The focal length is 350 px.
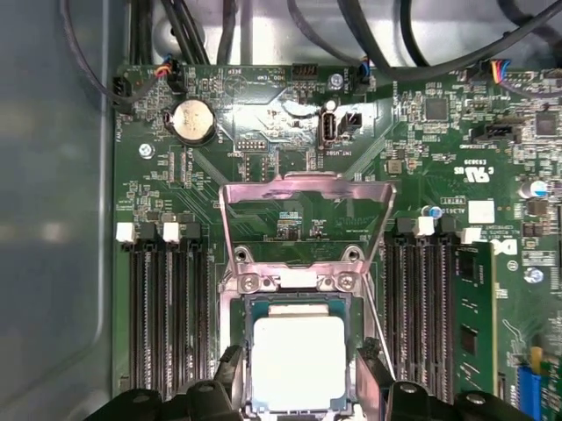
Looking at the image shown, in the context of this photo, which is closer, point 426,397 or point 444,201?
point 426,397

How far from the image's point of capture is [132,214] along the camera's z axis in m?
0.172

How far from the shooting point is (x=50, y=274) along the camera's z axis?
4.98 inches

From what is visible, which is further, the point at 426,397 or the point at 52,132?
the point at 52,132

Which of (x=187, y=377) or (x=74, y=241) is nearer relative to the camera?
(x=74, y=241)

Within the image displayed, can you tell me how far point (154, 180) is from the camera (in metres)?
0.173

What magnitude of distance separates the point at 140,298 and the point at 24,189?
0.075m

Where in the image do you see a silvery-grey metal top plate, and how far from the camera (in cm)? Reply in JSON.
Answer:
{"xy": [298, 361], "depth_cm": 16.4}

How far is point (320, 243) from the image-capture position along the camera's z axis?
17.4 centimetres

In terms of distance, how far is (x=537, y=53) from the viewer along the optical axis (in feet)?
0.622

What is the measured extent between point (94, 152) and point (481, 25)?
0.710 feet

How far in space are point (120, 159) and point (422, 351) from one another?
0.178 metres

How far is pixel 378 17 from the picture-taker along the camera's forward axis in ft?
0.631

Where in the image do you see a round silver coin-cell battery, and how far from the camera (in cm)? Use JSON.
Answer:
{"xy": [191, 119], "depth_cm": 16.8}

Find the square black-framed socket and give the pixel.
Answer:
(248, 352)

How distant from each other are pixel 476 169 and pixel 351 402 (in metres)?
0.132

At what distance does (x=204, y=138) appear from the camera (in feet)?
0.553

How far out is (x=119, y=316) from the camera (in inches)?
6.60

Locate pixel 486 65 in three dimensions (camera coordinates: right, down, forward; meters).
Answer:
(0.100, -0.073, 0.167)

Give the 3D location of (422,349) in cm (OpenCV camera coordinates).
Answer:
(7.1, 6.7, 17.1)
